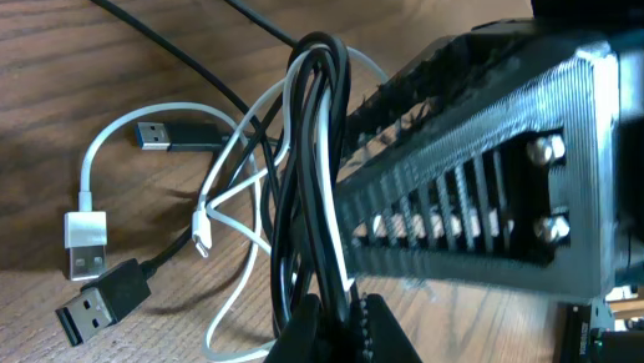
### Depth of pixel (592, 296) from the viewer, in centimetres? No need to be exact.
9

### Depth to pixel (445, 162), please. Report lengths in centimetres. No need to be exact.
9

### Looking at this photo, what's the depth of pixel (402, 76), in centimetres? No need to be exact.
13

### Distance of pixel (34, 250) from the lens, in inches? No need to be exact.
6

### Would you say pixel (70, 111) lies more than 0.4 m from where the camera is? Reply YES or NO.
NO

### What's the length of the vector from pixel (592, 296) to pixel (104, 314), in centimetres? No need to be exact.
16

